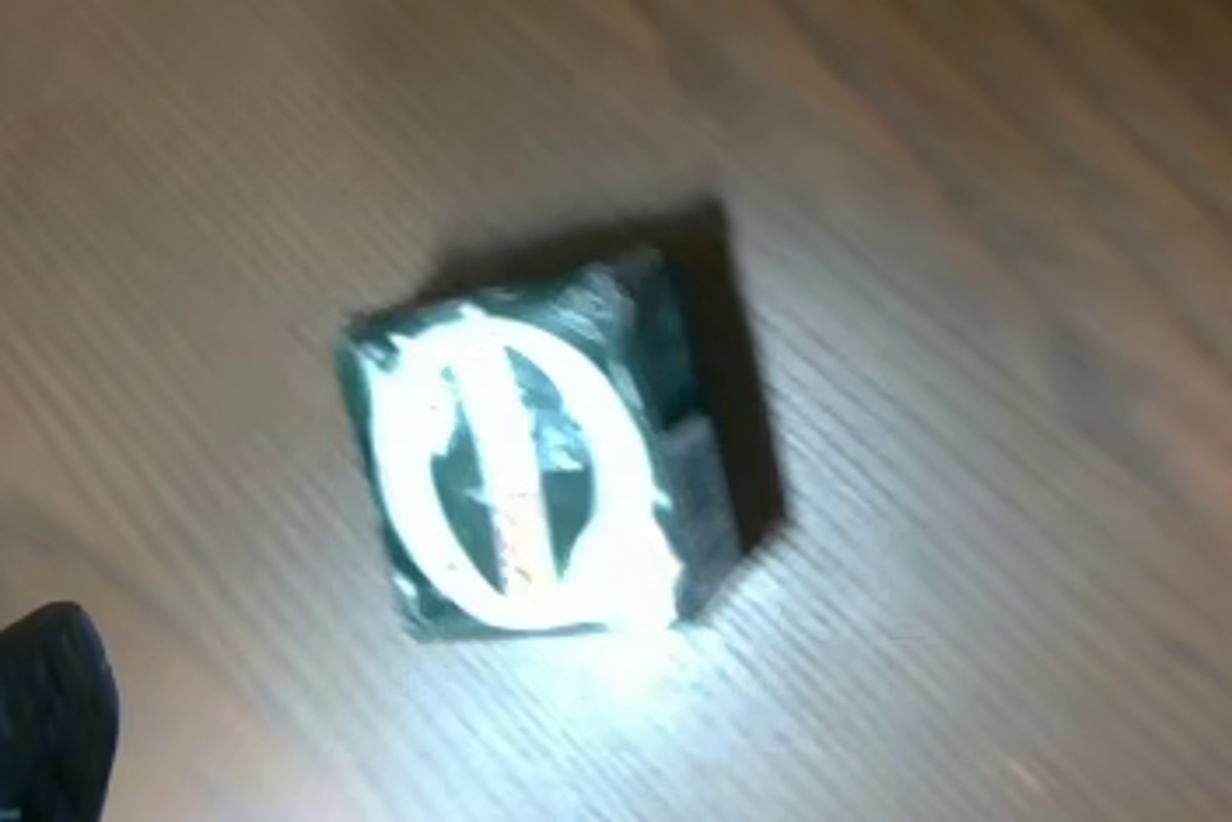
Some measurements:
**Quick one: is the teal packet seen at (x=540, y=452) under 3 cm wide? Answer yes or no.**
no

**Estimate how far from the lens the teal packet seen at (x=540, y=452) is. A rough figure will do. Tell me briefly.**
Roughly 20 cm from the viewpoint.

